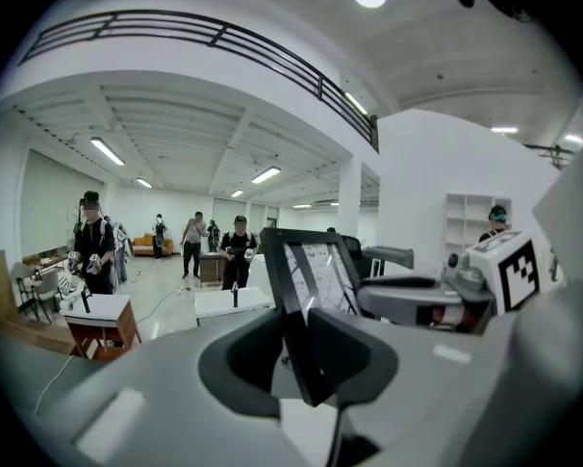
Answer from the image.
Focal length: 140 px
Which is nearer to the camera, would you say: pixel (408, 220) or pixel (181, 262)? Reply in plain English.
Pixel (408, 220) is closer to the camera.
Could you check which is nearer to the camera, pixel (392, 188) or pixel (228, 131)? Reply in plain English.
It's pixel (228, 131).
What is the distance between the camera and pixel (371, 220)? [meters] Reply in plain English.
Depth: 4.45 meters.
Can you estimate how far pixel (365, 160) is from pixel (181, 262)? [meters] Reply in plain English.
The distance is about 5.72 meters.
Determine the distance from pixel (408, 130) to pixel (228, 131). [meters] Reply in plain English.
Approximately 3.00 meters.
Tell me the distance from the viewpoint to pixel (408, 130). [meters] Reply in plain English.
It's about 1.82 meters away.
